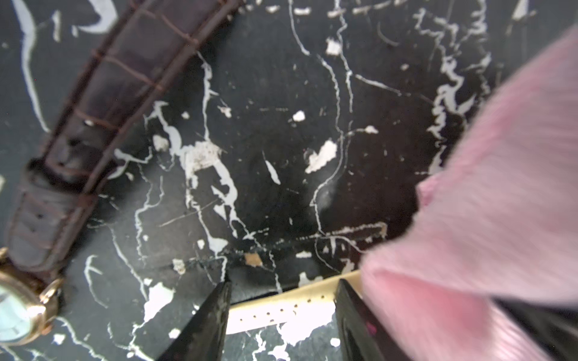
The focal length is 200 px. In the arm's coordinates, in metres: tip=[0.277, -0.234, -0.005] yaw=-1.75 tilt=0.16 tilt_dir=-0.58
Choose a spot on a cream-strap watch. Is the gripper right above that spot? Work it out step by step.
Cream-strap watch: at (281, 309)
Where the gripper would land: (284, 291)
Error right in the image ~ -0.002 m
Error up in the image ~ -0.008 m
Image right, in the arm's axes = (cos(yaw), sin(yaw)) = (cos(-1.75), sin(-1.75)) = (-0.178, -0.984)
Image up, in the arm's axes = (-sin(yaw), cos(yaw)) = (0.984, -0.178)
Move = error right * image right + error up * image up = -0.002 * (-0.178, -0.984) + (-0.008) * (0.984, -0.178) = (-0.008, 0.003) m
Goal = tip + move = (0.277, -0.234) + (-0.008, 0.003) = (0.269, -0.231) m
Distance to move = sqrt((-0.008)**2 + 0.003**2) = 0.009 m
Lined up (within 0.02 m)? 0.009 < 0.02, so yes
